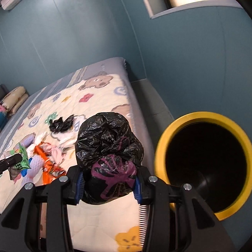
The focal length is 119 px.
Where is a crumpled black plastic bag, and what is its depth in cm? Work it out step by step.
Position in the image: (107, 147)
Edge pixels: (76, 161), (144, 153)
Size in the image = sqrt((144 - 76)^2 + (161 - 153)^2) = 68 px
Real size: about 5.7 cm
Distance from the camera = focal length * real size / size in the image = 119 * 5.7 / 68 = 10.0 cm
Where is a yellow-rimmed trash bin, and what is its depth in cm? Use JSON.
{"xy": [204, 116], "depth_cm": 24.1}
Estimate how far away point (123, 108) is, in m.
0.434
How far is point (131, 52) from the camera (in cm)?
144.5
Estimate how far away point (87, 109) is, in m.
0.512
